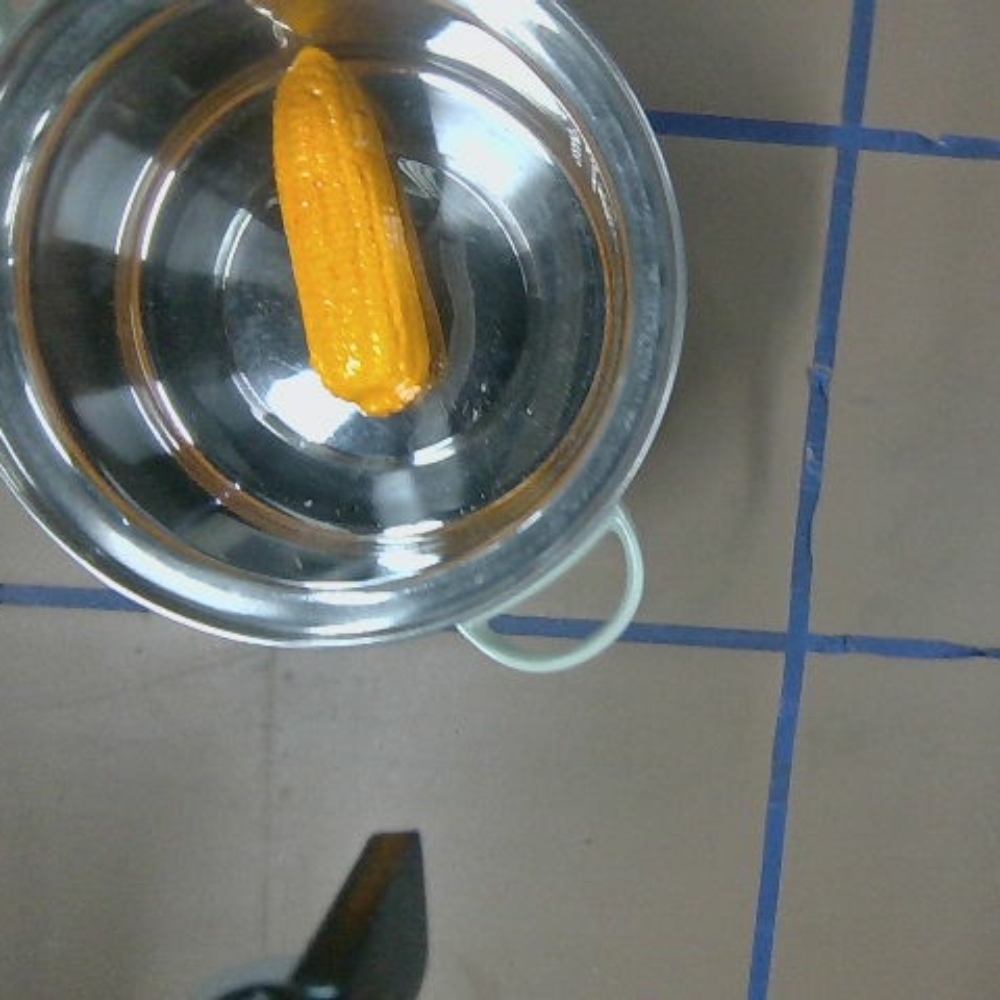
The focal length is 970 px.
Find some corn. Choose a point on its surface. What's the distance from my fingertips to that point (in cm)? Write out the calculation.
Where the fingertips would meet: pixel (711, 851), depth ≈ 16.0 cm
Corn: pixel (369, 311), depth ≈ 35.0 cm
Ahead = object depth - fingertip depth = 35.0 - 16.0 = 19.0 cm
Right of the fingertips ≈ -10.9 cm
Down from the fingertips ≈ -12.7 cm
Distance = √(ahead² + right² + down²) = √(19.0² + (-10.9)² + (-12.7)²) = 25.3 cm
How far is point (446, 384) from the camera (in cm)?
41.9
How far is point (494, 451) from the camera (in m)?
0.420
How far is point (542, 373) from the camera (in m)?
0.415
